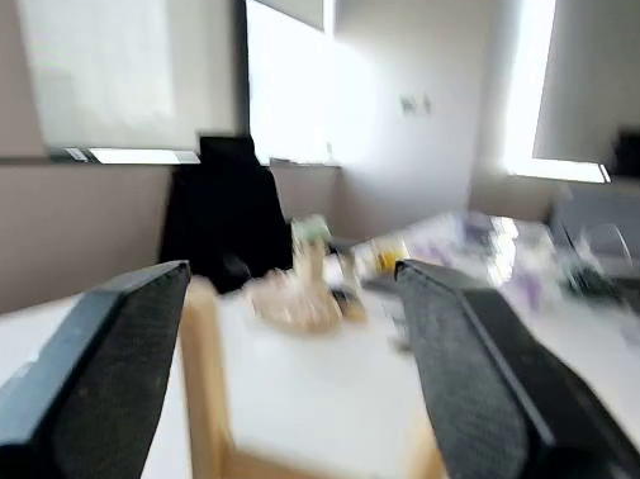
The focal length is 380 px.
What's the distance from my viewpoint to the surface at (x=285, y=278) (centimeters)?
around 72.8 centimeters
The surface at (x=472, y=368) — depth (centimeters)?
around 6.5 centimeters
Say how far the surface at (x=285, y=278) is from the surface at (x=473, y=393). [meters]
around 0.672 meters
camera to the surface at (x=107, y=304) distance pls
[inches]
around 2.7 inches
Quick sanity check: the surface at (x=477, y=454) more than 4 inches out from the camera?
no
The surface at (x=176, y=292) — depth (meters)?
around 0.094 meters
